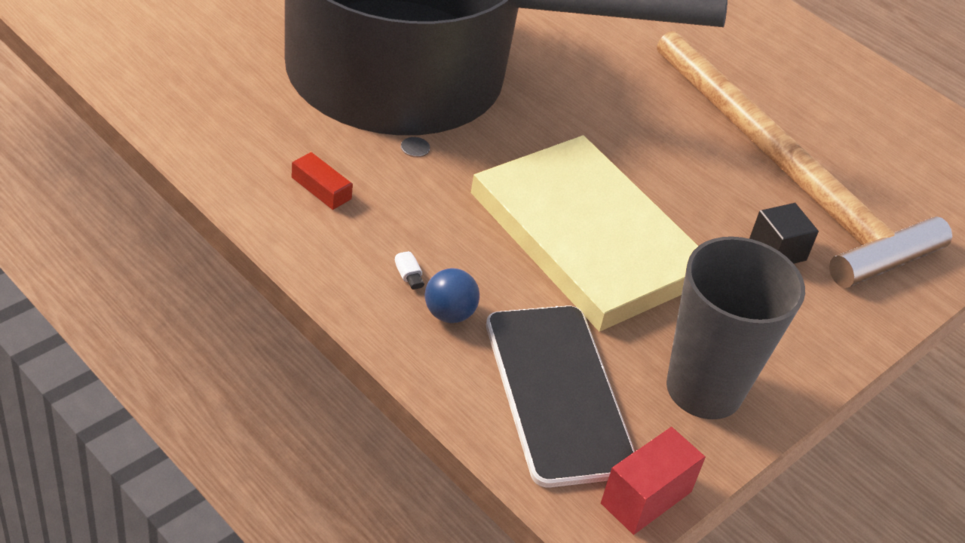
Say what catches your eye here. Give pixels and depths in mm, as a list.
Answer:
- cup [723, 339]: 888 mm
- block [785, 231]: 1057 mm

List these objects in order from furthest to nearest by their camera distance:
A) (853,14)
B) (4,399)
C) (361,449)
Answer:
(853,14) > (361,449) > (4,399)

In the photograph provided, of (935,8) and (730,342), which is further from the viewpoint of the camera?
(935,8)

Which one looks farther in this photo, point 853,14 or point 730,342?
point 853,14

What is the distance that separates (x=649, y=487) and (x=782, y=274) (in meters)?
0.177

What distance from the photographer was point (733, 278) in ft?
3.095

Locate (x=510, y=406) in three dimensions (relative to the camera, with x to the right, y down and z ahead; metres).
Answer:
(0.019, 0.093, 0.940)

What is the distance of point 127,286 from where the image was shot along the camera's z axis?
2.145 m

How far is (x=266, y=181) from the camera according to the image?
107.3 cm

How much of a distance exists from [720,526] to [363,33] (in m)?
1.144

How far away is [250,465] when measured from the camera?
6.343 ft

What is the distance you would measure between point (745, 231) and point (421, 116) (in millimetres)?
281

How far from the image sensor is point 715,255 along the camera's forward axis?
0.927 meters

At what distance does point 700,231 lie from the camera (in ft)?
3.597

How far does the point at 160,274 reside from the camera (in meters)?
2.171

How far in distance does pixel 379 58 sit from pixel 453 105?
83 millimetres

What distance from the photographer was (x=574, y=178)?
1090 millimetres

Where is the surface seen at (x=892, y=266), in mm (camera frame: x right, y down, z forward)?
(325, -4, 1075)
